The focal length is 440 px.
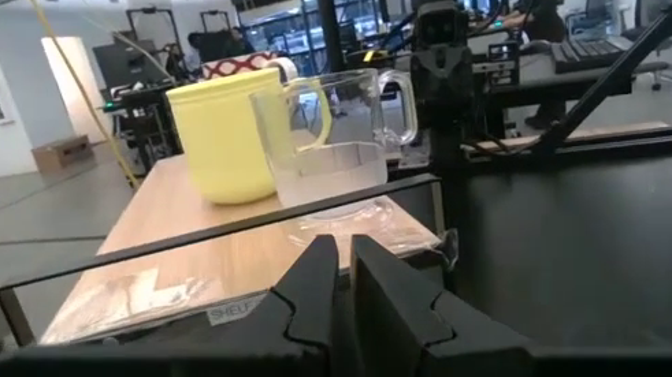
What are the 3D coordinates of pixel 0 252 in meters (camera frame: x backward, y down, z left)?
(-3.138, 0.483, 2.529)

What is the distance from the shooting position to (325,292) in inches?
2.94

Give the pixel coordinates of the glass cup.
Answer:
(334, 134)

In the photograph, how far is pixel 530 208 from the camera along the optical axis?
0.56m

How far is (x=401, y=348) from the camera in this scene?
6.9cm

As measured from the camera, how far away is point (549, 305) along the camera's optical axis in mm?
383

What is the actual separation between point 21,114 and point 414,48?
625.2cm

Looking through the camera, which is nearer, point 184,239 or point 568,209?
point 184,239

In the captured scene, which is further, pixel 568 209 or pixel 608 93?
pixel 608 93

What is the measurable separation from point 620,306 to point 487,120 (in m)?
0.77

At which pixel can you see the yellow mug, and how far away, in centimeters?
(221, 138), 29.9 centimeters

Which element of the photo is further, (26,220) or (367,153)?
(26,220)

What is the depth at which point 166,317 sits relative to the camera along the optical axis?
0.20 m

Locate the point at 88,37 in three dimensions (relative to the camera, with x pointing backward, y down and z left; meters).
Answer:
(-4.960, -1.785, 2.927)

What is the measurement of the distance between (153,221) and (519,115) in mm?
969

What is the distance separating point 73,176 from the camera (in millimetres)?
5045

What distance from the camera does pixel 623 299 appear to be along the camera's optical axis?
0.37 m

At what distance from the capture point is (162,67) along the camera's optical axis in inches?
159.00

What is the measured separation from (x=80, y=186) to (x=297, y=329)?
533.5 cm
